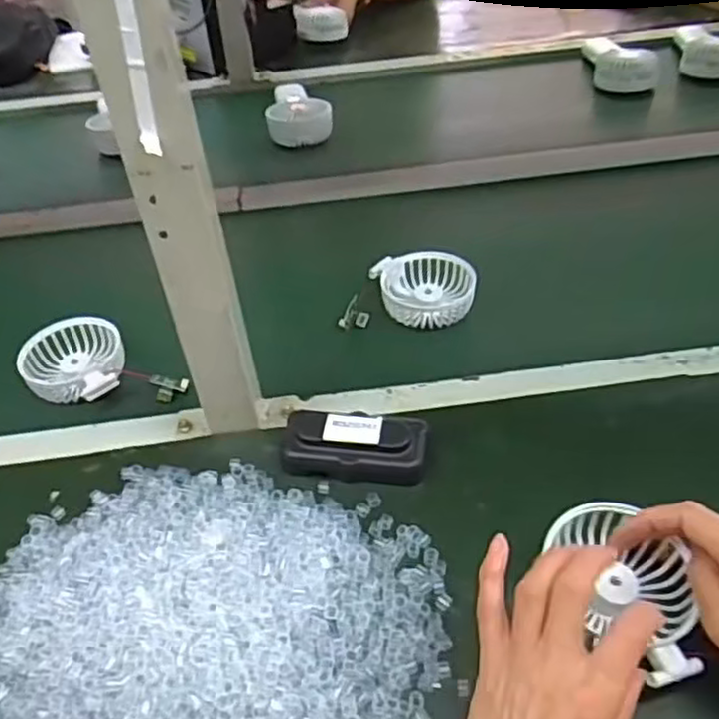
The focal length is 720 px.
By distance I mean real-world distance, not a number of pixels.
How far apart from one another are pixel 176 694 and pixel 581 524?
0.266 meters

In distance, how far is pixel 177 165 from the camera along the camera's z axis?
0.421 m

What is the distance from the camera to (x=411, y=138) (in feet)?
3.973

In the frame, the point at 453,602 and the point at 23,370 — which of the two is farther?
the point at 23,370

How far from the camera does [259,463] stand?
0.535 meters

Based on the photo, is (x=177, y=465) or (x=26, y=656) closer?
(x=26, y=656)

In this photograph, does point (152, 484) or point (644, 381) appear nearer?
point (152, 484)

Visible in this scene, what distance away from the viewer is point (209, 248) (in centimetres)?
46.0

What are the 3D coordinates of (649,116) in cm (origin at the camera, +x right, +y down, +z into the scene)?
(42.3, -35.4, 104.7)

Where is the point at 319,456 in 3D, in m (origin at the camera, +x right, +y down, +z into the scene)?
(-0.029, 0.069, 0.516)

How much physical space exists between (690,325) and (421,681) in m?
0.546

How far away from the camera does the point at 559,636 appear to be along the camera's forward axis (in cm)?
35.4

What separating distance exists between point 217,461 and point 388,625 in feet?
0.598

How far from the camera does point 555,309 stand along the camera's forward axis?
78.3 cm

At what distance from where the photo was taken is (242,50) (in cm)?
112.0

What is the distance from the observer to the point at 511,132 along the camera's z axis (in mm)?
1065

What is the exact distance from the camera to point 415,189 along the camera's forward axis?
35.33 inches

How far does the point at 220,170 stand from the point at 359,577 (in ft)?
2.673

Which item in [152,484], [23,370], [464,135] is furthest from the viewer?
[464,135]

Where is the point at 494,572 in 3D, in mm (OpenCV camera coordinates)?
(74, 117, 394)

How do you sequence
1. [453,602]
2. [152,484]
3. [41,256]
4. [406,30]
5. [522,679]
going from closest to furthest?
[522,679] → [453,602] → [152,484] → [41,256] → [406,30]

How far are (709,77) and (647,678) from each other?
3.221 ft

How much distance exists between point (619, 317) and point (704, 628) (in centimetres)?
45.8
